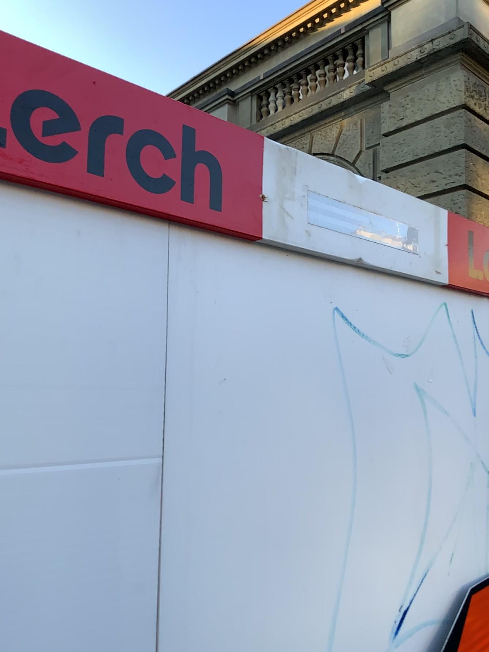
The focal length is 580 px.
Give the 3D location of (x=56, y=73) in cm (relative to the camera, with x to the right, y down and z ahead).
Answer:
(-20, -27, 63)

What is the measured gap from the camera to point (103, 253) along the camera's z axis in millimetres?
668

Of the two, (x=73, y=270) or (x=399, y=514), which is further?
(x=399, y=514)

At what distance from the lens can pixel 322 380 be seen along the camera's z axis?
910mm

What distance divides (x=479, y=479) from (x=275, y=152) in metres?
0.78

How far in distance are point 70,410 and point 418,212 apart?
2.48 ft

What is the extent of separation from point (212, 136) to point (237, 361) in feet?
0.98

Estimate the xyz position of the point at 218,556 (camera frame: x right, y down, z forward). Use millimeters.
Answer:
(-34, 295, 749)

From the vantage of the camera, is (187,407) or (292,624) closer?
(187,407)

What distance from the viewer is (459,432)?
3.92ft

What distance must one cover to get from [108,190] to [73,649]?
0.49m

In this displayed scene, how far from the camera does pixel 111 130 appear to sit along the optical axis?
0.66 metres

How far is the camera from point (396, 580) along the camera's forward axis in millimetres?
1000

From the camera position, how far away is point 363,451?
95 cm

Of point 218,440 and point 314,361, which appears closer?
point 218,440

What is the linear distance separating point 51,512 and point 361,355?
0.56 metres

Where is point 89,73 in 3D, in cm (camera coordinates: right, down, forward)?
(-17, -28, 65)

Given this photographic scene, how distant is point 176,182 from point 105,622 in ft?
1.68

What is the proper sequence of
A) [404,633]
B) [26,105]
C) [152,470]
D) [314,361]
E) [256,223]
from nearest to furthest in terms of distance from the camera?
[26,105] → [152,470] → [256,223] → [314,361] → [404,633]

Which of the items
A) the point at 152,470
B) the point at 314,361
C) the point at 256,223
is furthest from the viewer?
the point at 314,361

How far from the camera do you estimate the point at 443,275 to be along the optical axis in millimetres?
1128

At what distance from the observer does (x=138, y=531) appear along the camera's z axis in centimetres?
67

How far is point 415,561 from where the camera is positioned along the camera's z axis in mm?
1032
